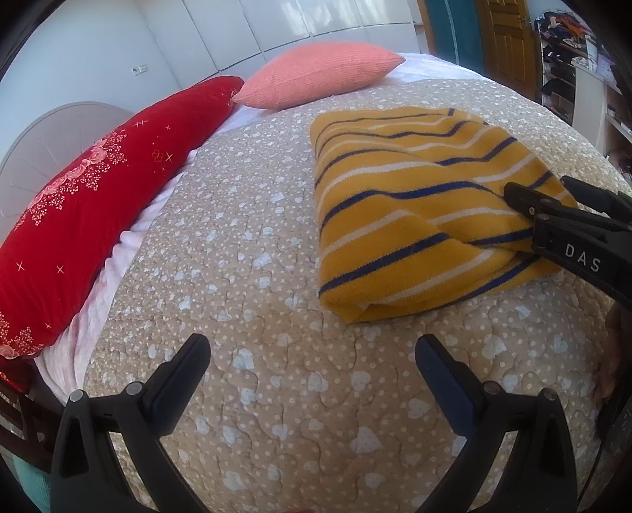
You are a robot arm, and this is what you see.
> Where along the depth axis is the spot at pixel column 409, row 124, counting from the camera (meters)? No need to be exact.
About 0.18 m.
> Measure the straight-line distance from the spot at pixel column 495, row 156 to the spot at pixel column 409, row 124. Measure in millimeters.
roughly 84 mm
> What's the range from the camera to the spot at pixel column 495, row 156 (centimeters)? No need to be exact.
I'd say 14 cm.
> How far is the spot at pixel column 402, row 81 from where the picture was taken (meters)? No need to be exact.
Roughly 0.48 m.
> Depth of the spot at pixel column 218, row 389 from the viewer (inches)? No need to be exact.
6 in or so.
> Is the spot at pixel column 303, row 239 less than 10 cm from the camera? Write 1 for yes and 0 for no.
0
